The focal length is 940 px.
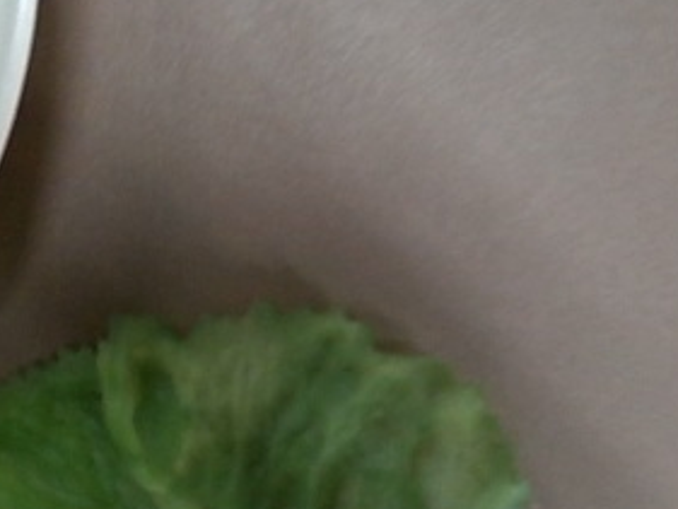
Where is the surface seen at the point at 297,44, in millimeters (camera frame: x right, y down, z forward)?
(-7, -36, 166)

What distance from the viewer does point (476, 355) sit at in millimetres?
175

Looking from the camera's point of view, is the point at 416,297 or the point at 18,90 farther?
the point at 416,297

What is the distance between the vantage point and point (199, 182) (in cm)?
16.9

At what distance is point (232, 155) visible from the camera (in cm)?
16.8

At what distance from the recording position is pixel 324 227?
17.1 cm

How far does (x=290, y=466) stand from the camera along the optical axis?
167 millimetres

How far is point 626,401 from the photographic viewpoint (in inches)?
6.95

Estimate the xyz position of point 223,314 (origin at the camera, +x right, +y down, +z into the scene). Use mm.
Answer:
(-21, 11, 171)

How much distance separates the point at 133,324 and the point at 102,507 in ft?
0.117

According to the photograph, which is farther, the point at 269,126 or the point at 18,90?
the point at 269,126

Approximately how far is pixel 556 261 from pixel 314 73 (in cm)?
5.5

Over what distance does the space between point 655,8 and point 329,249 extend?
0.070 meters

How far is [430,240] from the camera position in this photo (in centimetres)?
17.2

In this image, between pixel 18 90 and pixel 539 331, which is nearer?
pixel 18 90

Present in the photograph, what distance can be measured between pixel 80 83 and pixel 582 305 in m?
0.099

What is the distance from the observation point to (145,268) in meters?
0.170

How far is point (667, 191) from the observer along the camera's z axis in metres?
0.172

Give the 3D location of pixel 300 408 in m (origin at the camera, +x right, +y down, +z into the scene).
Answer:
(-0.007, 0.028, 0.167)

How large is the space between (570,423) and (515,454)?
0.039ft

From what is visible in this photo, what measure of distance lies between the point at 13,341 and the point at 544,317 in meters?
0.099
